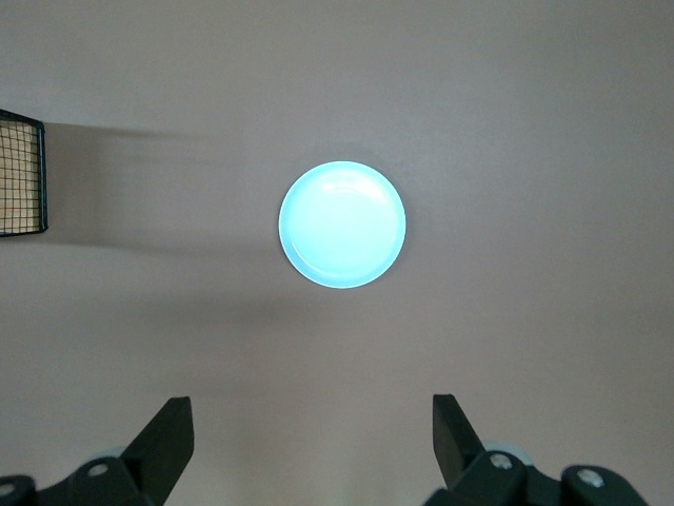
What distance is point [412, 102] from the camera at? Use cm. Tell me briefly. The picture puts point [412, 102] at a depth of 58.7 cm.
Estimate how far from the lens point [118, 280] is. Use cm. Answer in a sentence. Seen from the camera, point [118, 280] lies at a depth of 60.6 cm.
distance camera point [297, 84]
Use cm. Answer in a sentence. From where the picture was taken, point [297, 84] is about 57.8 cm away.
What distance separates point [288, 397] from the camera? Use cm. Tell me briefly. From the lens, point [288, 397] is about 63.9 cm away.
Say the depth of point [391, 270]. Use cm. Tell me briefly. Point [391, 270] is at a depth of 61.8 cm.
